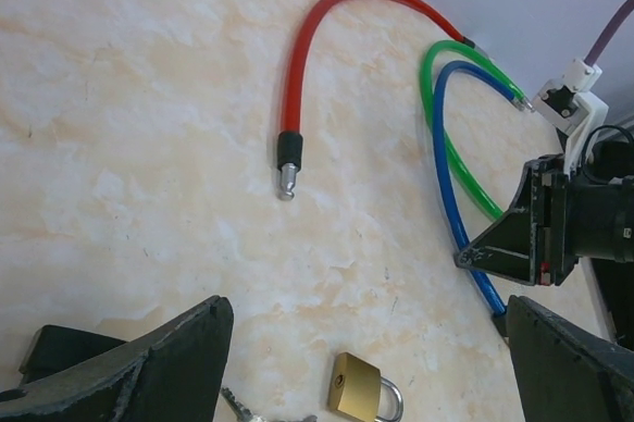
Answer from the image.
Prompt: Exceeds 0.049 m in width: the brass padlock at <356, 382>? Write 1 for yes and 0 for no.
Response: 0

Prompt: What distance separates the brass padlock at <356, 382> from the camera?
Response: I'd say 0.287 m.

